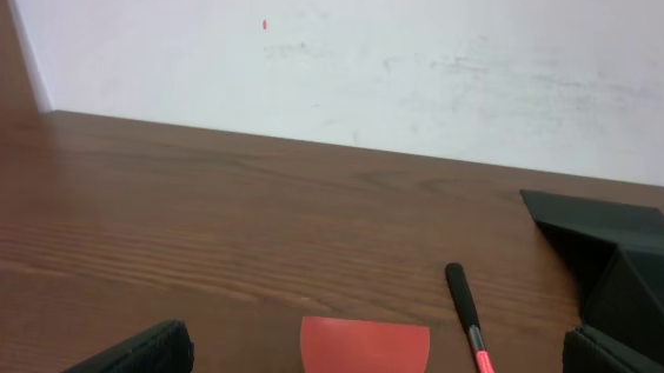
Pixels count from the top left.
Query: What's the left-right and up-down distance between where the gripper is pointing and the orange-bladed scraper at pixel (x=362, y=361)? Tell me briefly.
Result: Translate 0.012 m to the left and 0.141 m down.
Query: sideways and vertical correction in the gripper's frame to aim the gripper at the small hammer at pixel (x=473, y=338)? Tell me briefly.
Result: Move 0.075 m to the right and 0.152 m down.
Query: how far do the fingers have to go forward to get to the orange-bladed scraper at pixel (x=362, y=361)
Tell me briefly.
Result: Estimated 0.121 m.
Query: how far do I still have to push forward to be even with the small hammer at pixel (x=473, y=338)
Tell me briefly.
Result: 0.155 m more.
